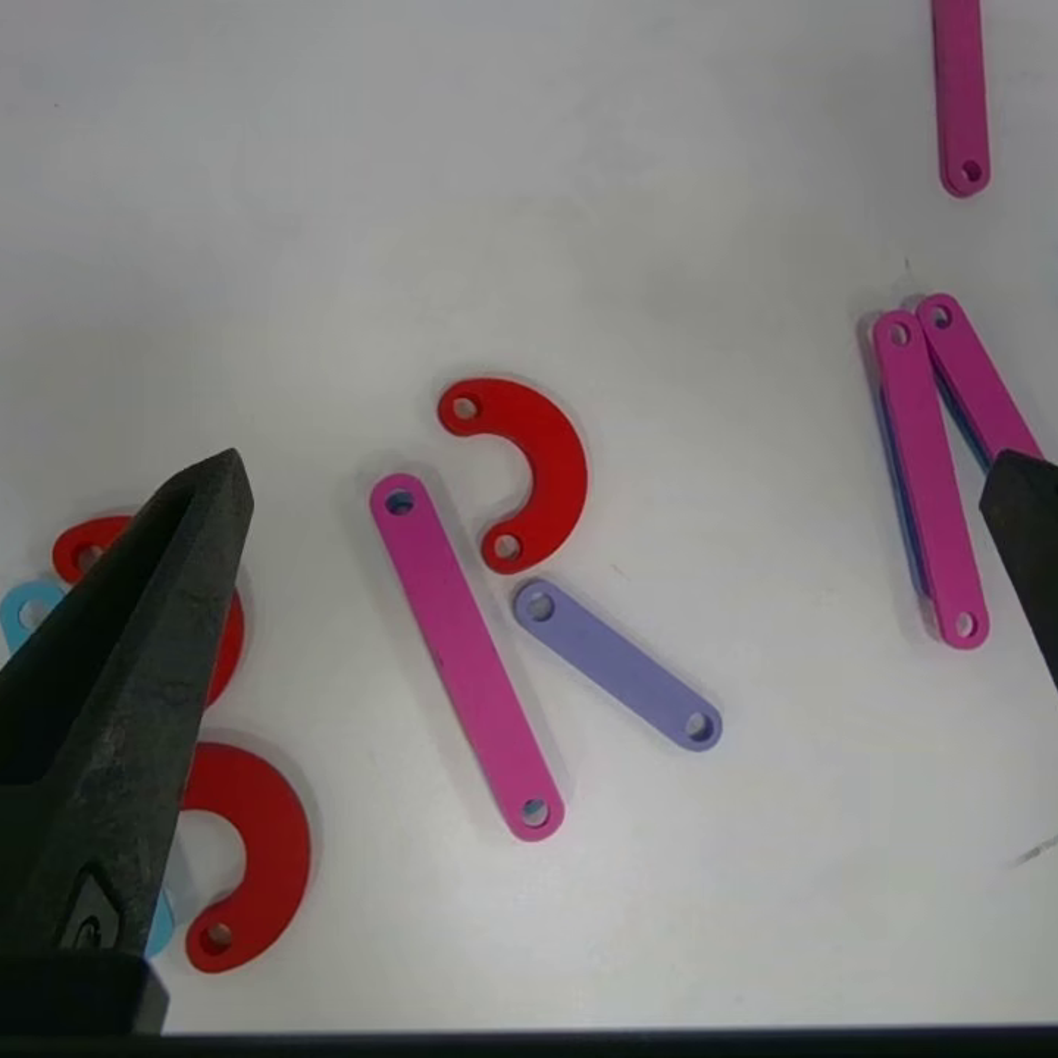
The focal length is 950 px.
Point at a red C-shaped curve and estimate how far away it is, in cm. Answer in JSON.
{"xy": [237, 783], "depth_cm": 30.2}
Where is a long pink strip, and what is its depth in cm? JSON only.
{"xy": [908, 391], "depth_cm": 35.8}
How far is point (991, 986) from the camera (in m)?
0.351
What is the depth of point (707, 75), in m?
0.367
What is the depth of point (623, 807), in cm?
33.1
